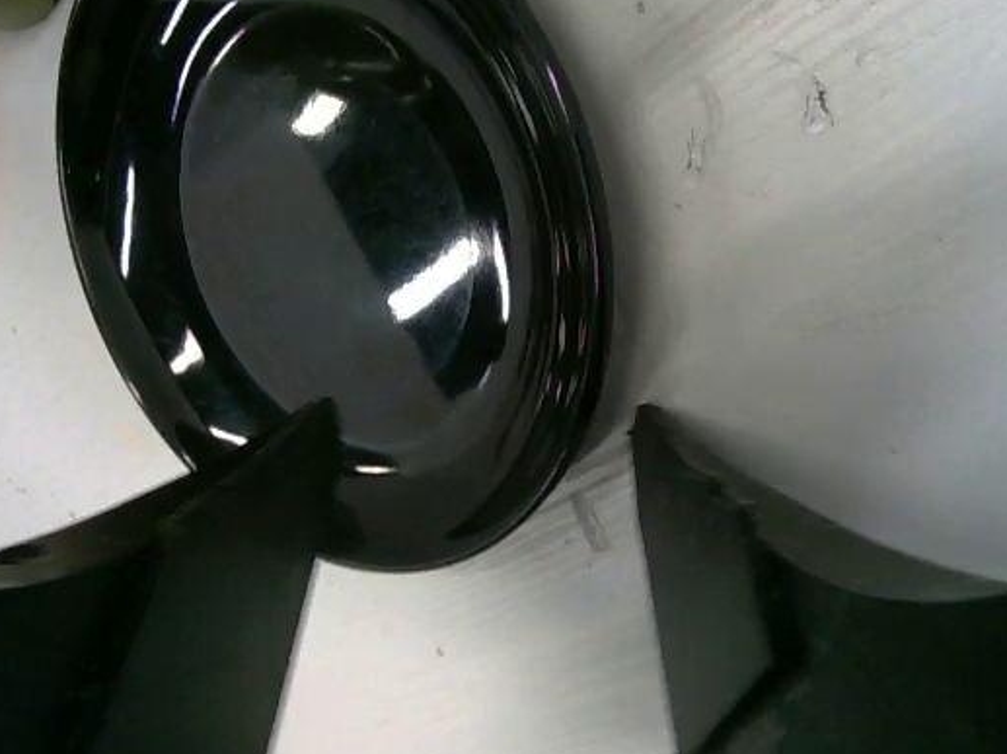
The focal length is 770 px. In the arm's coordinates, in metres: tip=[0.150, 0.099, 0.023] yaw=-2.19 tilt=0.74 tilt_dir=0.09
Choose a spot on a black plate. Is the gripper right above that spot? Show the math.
Black plate: at (343, 232)
Spot straight below the gripper: (494, 420)
Offset right in the picture ≈ -0.039 m
Offset up in the picture ≈ 0.032 m
Picture right, in the arm's axes = (cos(yaw), sin(yaw)) = (cos(-2.19), sin(-2.19)) = (-0.580, -0.814)
Picture up, in the arm's axes = (-sin(yaw), cos(yaw)) = (0.814, -0.580)
Move = offset right × picture right + offset up × picture up = -0.039 × (-0.580, -0.814) + 0.032 × (0.814, -0.580) = (0.049, 0.013) m
Goal = tip + move = (0.150, 0.099) + (0.049, 0.013) = (0.199, 0.112) m
Distance to move = √(0.049² + 0.013²) = 0.051 m
Lined up (within 0.02 m)? 0.051 ≥ 0.02, so no
